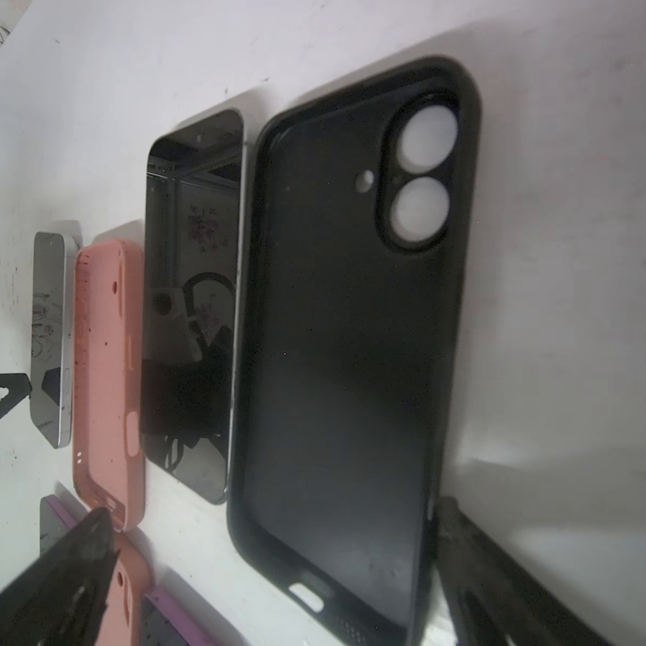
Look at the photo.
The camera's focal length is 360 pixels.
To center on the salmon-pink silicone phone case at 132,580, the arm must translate left.
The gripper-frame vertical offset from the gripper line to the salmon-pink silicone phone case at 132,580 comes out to 11 centimetres down.
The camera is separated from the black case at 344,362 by 11 centimetres.
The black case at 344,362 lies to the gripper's right.
